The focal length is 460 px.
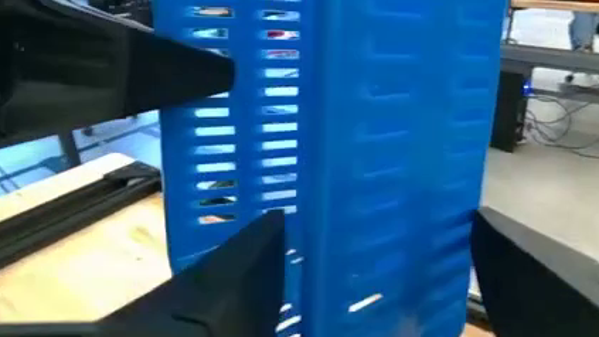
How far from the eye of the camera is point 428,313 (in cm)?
12.4

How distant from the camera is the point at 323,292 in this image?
10.0 cm

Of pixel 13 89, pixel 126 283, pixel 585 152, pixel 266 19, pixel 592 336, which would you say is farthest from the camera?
pixel 585 152

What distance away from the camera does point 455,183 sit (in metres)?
0.118

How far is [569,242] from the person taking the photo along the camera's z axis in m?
1.928

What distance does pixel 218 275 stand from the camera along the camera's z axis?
0.073 meters

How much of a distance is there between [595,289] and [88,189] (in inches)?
28.82

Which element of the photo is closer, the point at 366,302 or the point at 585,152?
the point at 366,302

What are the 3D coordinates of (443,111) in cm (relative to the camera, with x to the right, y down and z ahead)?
(3.6, -1.4, 11.0)

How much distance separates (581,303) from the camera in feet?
0.203

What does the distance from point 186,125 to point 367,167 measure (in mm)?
107

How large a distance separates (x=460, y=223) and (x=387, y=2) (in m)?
0.063

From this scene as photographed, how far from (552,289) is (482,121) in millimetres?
60

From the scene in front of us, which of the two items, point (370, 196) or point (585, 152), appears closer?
point (370, 196)

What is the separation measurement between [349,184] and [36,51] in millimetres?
90

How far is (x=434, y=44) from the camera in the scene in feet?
0.342

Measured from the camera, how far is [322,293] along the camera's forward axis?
100mm

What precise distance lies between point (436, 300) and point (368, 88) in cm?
6.4

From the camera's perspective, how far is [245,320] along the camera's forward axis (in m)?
0.074

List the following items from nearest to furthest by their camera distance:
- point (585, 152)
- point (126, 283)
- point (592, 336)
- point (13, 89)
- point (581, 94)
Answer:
point (592, 336)
point (13, 89)
point (126, 283)
point (585, 152)
point (581, 94)

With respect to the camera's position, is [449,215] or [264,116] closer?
[449,215]

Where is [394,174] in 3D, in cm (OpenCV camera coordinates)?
(2.2, 0.1, 10.6)

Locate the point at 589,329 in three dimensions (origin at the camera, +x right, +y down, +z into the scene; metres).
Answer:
(0.040, 0.022, 0.061)
